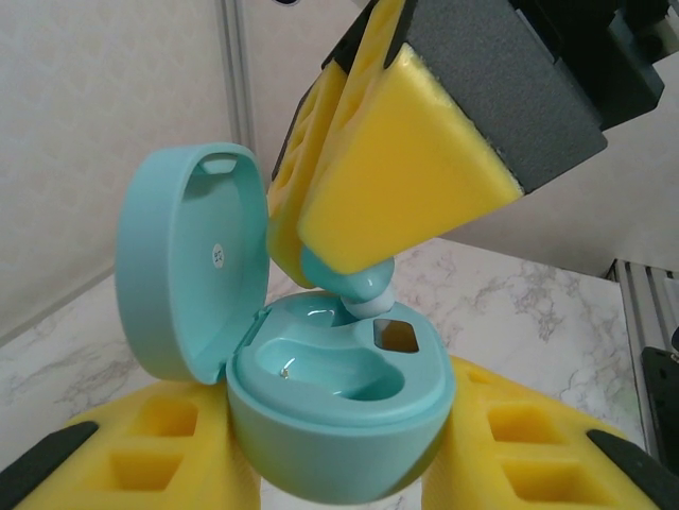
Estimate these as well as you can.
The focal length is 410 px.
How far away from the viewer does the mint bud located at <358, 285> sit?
8.4 cm
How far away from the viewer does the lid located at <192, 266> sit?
7.4 cm
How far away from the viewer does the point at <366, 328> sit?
8.2 cm
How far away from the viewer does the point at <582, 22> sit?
9.5 cm
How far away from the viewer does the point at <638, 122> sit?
57.6 cm
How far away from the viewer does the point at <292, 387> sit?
6.1 cm
